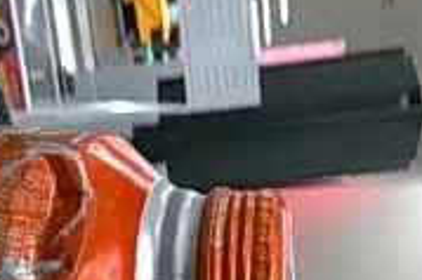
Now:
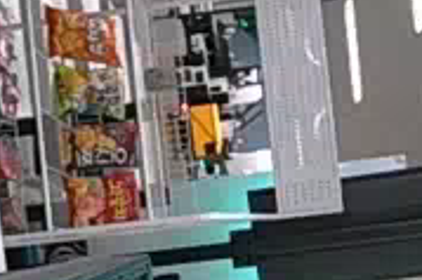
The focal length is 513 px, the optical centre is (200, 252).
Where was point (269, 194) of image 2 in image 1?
[179, 82]
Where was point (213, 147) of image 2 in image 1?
[159, 32]
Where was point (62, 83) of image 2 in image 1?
out of view
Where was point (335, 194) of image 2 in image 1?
[252, 84]
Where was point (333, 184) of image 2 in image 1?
[250, 73]
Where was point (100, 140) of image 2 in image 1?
out of view
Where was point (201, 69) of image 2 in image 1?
out of view
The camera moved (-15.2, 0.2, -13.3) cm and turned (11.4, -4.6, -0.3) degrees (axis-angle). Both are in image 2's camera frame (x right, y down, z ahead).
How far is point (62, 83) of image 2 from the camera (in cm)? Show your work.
Same point in image 1: out of view, so can't triangulate
Depth ≈ 149.5 cm
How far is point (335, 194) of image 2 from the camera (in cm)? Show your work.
Same point in image 1: (252, 84)
Lens distortion: small
Without the rotation = (252, 84) rotated by (-11.4, 4.6, 0.3) degrees = (292, 191)
Parallax in x = 292 − 335 = -43 px
Pixels from centre = 292 − 200 = 92 px
Depth = (focal length × move right − pixels from centre × move ahead) ÷ parallax = (513 × (-15.2) − 92 × (-13.3)) ÷ (-43) = (-7797.6 − (-1223.6)) ÷ (-43) = -6574 ÷ (-43) = 152.9 cm
